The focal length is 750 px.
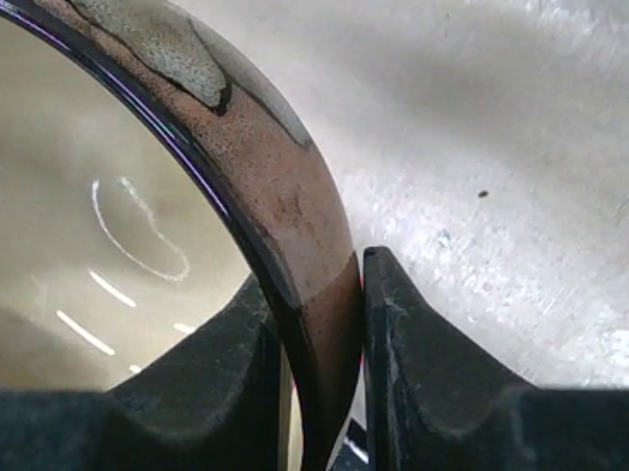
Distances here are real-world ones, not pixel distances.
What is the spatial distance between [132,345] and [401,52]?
0.601 ft

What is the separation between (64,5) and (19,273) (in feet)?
0.332

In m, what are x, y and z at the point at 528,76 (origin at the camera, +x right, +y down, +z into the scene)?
(0.084, -0.062, 0.284)

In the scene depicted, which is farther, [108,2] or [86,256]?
[86,256]

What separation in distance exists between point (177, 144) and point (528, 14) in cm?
22.2

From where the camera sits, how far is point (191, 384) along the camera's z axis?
8.1 cm

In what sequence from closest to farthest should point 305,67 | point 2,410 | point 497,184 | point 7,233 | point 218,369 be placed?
point 2,410 < point 218,369 < point 7,233 < point 497,184 < point 305,67

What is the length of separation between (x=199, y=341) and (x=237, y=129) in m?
0.033

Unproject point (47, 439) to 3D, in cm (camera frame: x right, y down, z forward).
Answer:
(-1.2, 0.9, 3.4)

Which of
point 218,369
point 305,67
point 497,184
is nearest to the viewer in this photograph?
point 218,369

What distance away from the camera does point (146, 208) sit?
0.187m

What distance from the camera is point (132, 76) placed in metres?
0.101

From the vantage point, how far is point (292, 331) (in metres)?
0.108

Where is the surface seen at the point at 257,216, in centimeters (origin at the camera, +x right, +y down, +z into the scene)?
(-0.8, -0.3, 10.4)

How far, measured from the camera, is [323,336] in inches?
4.52

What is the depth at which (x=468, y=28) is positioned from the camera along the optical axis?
0.972 feet

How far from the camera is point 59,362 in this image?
19.1 cm

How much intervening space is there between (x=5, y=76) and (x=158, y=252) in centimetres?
5.7

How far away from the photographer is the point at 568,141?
0.278m

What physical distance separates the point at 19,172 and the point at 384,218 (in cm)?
17.9

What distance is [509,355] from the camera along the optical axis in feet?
0.986

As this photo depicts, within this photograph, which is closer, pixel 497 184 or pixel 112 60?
pixel 112 60

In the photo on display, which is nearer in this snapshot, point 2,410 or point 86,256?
point 2,410
